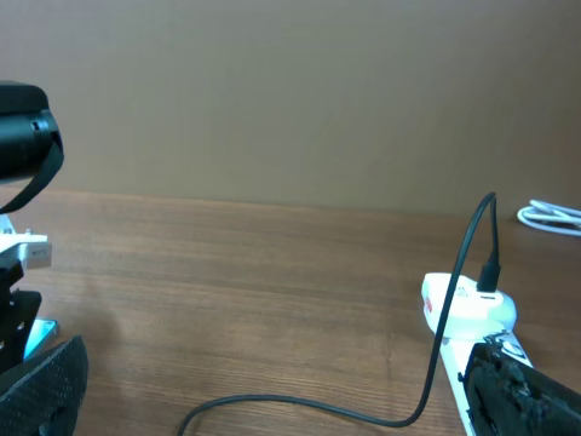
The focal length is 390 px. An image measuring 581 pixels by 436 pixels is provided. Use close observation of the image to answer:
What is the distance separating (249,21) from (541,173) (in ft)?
1.586

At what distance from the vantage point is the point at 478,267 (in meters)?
0.496

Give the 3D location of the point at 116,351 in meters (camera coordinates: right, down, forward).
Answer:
(-0.153, 0.118, 0.339)

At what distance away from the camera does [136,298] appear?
1.333 feet

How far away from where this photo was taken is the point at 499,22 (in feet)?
1.687

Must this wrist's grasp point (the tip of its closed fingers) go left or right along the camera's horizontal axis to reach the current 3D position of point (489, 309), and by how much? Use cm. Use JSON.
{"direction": "right", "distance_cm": 16.9}

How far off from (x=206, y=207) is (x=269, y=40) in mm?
264

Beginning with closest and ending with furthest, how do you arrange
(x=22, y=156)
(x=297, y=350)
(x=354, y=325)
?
(x=22, y=156) < (x=297, y=350) < (x=354, y=325)

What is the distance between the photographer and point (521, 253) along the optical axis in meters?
0.532

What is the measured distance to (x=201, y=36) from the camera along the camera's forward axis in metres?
0.543

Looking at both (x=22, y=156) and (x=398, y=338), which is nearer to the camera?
(x=22, y=156)

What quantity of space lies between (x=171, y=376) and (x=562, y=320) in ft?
1.275

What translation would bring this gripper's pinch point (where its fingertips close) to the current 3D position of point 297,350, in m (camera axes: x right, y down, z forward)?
(0.009, 0.084, 0.257)

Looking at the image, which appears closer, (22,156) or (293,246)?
(22,156)

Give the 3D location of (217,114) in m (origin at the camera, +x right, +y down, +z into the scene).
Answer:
(-0.111, -0.156, 0.590)

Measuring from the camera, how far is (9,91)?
251 mm

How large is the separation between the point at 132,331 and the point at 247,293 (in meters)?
0.121

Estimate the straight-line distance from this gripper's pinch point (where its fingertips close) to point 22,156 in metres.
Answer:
0.252

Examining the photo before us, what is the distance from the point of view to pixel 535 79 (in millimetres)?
543

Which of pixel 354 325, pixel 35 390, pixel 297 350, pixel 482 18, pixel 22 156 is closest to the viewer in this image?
pixel 35 390

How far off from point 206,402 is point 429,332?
0.713ft

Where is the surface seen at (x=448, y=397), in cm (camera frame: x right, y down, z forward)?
(12.5, 14.3, 31.4)

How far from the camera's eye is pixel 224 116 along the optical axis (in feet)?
1.936

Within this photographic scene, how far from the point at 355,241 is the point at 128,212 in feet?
1.127

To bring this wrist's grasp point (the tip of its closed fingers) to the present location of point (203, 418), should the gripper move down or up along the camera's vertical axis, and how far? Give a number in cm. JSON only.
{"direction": "down", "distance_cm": 11.3}

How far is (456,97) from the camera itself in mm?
559

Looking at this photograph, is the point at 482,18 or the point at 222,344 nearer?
the point at 222,344
